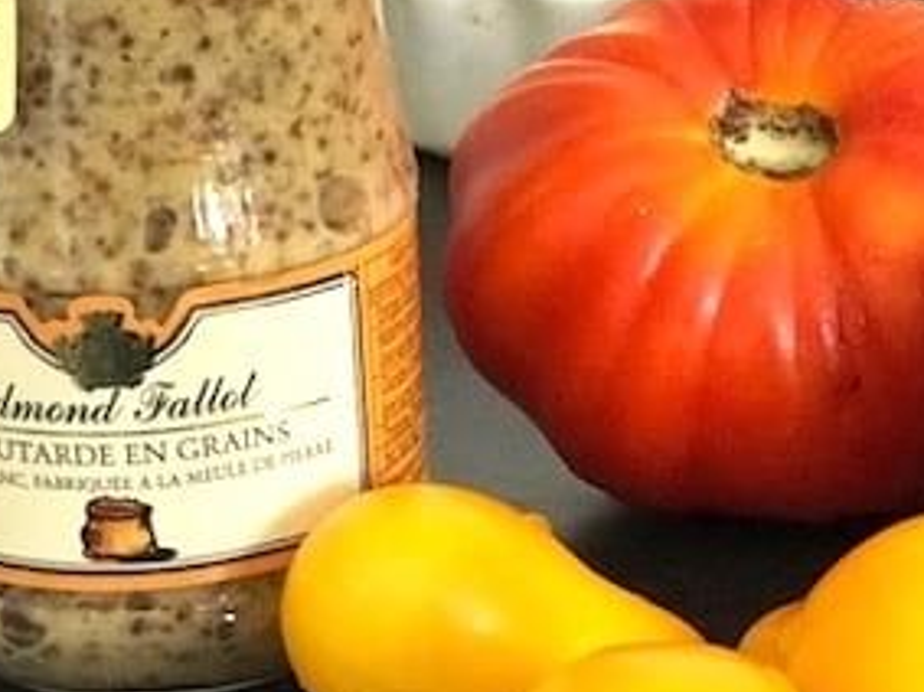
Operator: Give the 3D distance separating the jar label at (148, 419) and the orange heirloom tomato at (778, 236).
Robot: 79 mm
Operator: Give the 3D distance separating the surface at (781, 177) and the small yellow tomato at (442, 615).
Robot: 76 mm
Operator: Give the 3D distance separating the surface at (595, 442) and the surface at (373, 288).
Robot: 44 mm
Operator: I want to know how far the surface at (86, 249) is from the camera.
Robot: 472 mm
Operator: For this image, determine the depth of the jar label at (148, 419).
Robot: 476 mm
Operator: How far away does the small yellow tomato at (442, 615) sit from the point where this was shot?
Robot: 470 mm
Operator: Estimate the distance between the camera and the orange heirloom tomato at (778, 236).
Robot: 508 mm
